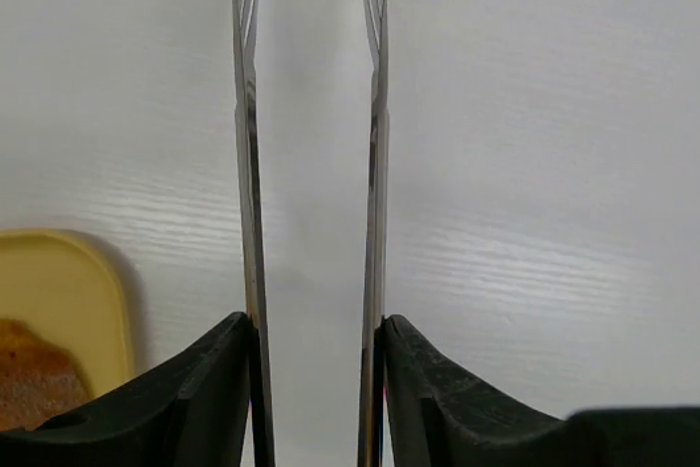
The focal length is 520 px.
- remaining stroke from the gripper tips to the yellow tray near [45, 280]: 5 cm.
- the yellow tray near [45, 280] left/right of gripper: Left.
